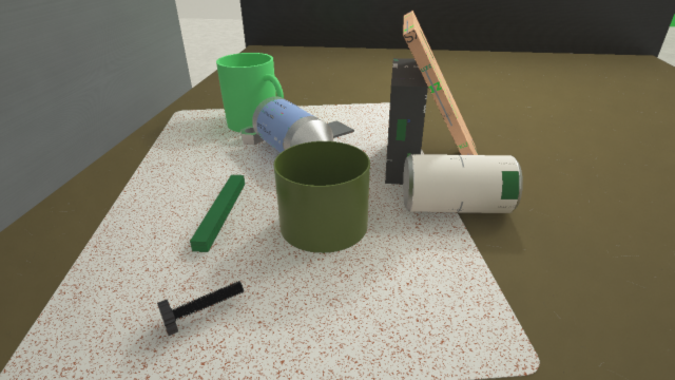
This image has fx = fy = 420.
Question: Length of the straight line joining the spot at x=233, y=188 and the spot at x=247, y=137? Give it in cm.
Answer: 15.3 cm

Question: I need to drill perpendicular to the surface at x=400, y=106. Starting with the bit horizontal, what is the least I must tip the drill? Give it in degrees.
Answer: 0°

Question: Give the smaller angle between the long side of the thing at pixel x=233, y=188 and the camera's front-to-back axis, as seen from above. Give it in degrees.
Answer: 6°

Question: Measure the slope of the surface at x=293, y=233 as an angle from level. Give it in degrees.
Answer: 90°

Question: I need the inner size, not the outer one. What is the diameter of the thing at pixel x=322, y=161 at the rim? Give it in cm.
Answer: 9.6 cm

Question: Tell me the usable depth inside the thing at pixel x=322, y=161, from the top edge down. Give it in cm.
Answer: 7.7 cm

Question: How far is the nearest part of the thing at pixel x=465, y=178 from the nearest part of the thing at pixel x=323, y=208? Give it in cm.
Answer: 4.5 cm

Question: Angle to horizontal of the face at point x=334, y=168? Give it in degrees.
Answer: 90°

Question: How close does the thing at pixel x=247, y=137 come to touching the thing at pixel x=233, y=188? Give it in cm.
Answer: 11.7 cm

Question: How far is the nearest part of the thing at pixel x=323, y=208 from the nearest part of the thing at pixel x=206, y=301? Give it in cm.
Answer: 8.0 cm

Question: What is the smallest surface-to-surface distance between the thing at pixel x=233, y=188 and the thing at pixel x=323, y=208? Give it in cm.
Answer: 6.4 cm

